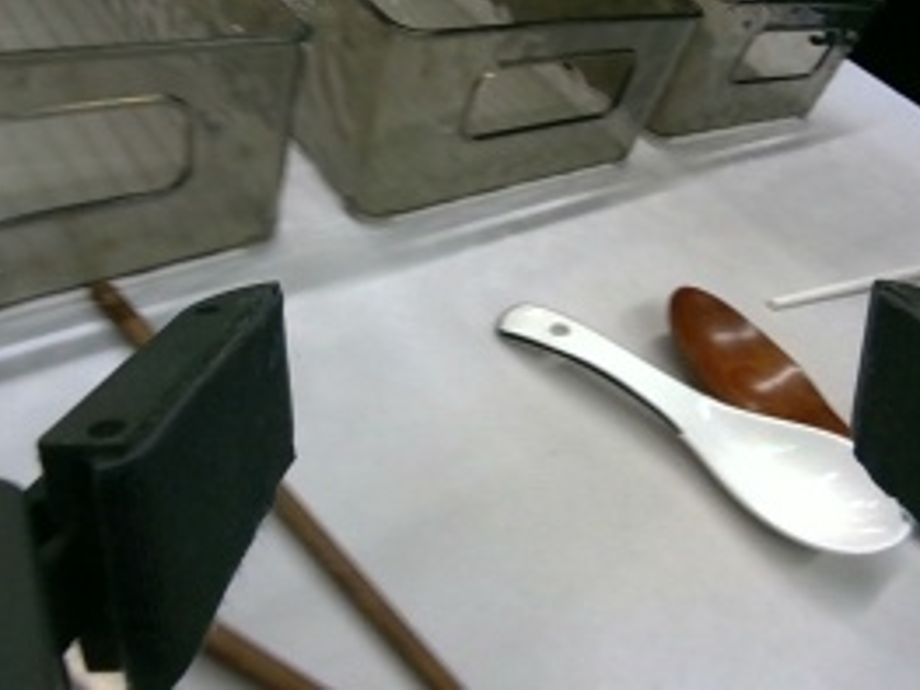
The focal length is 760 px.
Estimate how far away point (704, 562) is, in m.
0.213
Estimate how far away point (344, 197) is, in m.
0.274
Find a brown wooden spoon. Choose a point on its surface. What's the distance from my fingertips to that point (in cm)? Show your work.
Where the fingertips would meet: pixel (578, 320), depth ≈ 11.4 cm
Brown wooden spoon: pixel (743, 369), depth ≈ 25.1 cm
Forward = object depth − fingertip depth = 25.1 − 11.4 = 13.7 cm
Right of the fingertips ≈ 6.6 cm
Down from the fingertips ≈ 2.5 cm
Total distance = √(forward² + right² + down²) = √(13.7² + 6.6² + 2.5²) = 15.4 cm
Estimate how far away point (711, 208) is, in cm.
35.5
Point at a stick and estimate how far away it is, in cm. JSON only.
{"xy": [299, 523], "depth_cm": 18.2}
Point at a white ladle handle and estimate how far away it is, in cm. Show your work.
Location: (533, 323)
Edges: (509, 310), (699, 416)
Size in the image = √((699 − 509)² + (416 − 310)²) = 218 px
Real size ≈ 6.9 cm
Distance = focal length × real size / size in the image = 760 × 6.9 / 218 = 24.1 cm
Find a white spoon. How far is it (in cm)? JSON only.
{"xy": [785, 467], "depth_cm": 23.0}
